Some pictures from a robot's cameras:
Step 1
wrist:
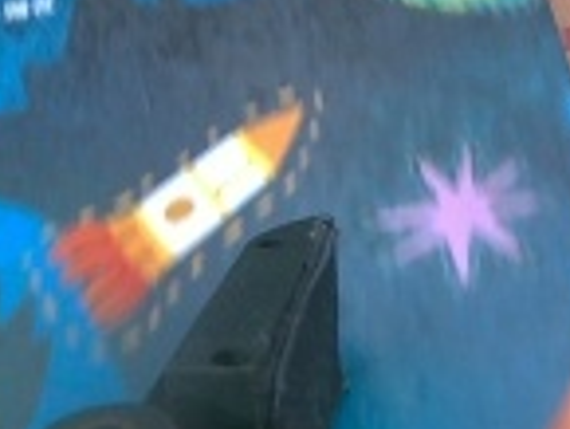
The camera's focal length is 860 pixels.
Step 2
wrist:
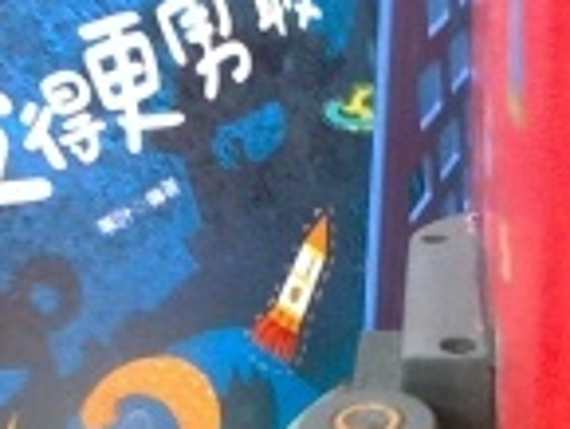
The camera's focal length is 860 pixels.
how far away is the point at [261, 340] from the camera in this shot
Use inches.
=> 9.4
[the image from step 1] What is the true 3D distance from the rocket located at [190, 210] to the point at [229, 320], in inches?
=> 1.5
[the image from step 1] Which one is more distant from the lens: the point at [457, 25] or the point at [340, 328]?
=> point at [457, 25]
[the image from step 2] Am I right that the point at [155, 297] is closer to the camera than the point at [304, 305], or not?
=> yep
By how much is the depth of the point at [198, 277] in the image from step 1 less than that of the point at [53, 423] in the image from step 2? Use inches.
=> 3.8
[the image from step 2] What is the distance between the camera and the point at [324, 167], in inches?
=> 9.8
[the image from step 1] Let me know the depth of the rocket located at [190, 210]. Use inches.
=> 4.4
